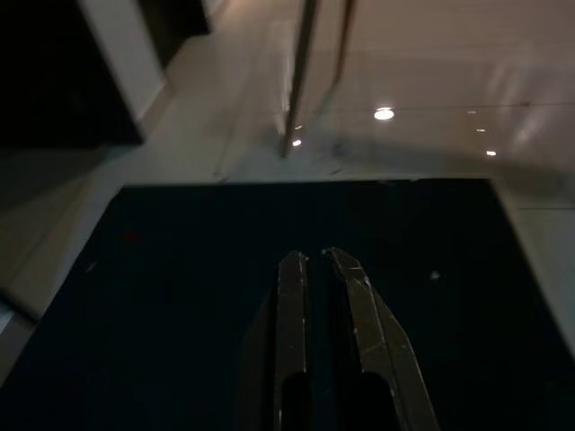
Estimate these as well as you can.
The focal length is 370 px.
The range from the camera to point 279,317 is 0.076 m.
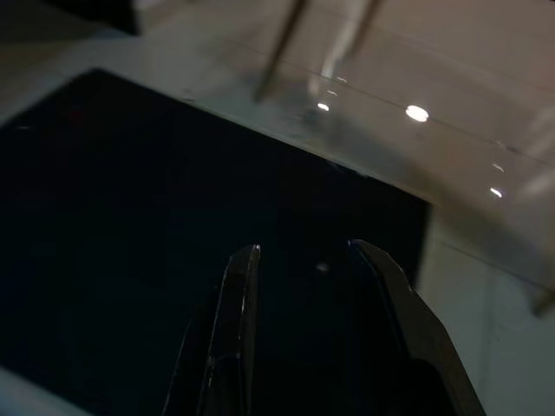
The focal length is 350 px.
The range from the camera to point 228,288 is 0.081 m.
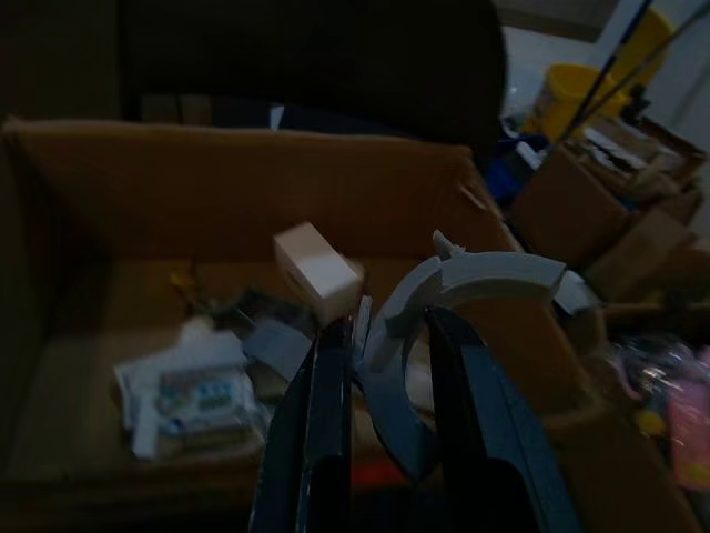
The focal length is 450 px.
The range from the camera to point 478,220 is 0.450 m.
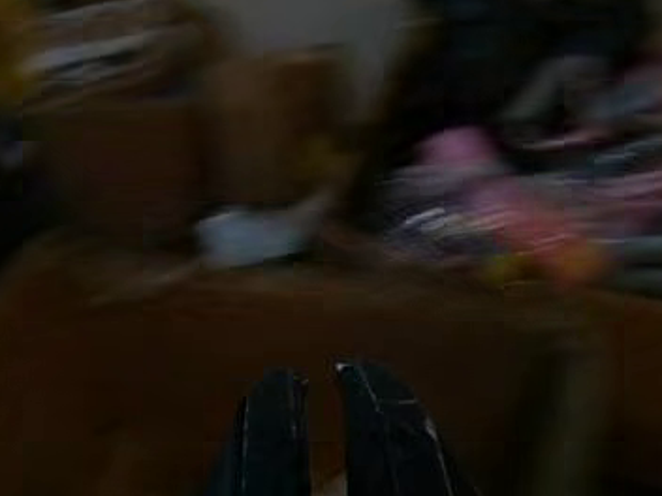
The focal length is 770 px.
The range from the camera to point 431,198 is 0.725 m.
